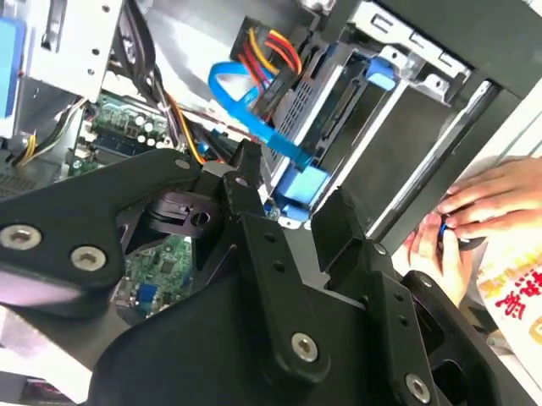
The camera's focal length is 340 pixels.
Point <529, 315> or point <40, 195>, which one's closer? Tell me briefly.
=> That would be point <40, 195>.
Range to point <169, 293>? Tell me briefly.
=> 44.9 cm, roughly.
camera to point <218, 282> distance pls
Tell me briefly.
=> That's 7.7 cm.
